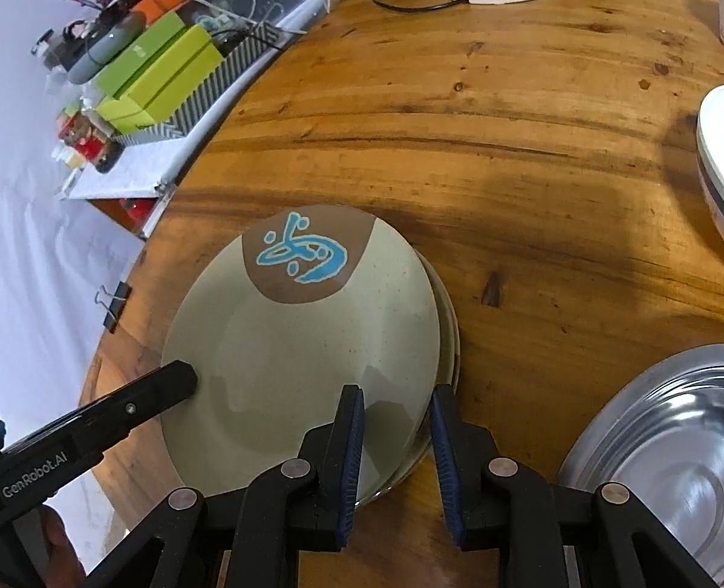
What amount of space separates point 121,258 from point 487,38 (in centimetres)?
115.6

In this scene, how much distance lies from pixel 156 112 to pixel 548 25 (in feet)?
1.583

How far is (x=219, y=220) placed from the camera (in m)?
0.290

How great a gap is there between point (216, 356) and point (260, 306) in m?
0.035

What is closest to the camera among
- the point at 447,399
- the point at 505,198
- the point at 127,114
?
the point at 447,399

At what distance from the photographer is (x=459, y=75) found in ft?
0.811

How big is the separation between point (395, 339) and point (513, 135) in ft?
0.505

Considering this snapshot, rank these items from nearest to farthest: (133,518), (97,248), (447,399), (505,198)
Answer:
1. (447,399)
2. (505,198)
3. (133,518)
4. (97,248)

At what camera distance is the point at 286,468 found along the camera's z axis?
0.080 meters

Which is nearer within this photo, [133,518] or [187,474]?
[187,474]

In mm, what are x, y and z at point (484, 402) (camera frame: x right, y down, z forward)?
(52, 47, 149)

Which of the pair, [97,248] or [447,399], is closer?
[447,399]

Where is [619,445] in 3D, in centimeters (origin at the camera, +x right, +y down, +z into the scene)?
(8.5, 5.1, 9.5)

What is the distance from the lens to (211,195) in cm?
31.4

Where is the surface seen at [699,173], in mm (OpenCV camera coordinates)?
(187, -70, 136)

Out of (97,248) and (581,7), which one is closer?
(581,7)

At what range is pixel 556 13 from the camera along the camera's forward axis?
0.805 feet

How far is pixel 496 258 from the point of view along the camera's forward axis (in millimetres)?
174

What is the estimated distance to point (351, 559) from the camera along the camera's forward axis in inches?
5.57

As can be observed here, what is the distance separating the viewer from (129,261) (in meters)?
1.028

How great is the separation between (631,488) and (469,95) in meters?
0.257

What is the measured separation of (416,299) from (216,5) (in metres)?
0.605

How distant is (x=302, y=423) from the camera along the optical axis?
14.4 cm
